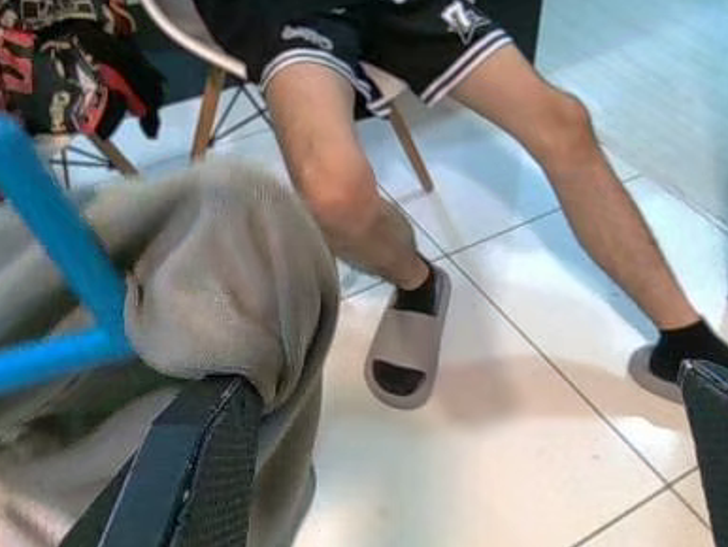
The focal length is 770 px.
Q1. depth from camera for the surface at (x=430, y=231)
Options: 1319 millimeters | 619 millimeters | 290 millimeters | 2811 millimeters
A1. 1319 millimeters

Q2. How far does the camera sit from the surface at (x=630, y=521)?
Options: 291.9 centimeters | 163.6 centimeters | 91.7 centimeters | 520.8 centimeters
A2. 91.7 centimeters

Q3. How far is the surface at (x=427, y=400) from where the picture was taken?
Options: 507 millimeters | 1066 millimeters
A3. 1066 millimeters

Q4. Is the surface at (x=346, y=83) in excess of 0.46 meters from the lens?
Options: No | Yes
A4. Yes

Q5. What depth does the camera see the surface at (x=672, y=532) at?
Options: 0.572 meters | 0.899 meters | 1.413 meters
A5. 0.899 meters

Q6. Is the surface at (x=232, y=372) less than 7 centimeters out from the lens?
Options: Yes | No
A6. No

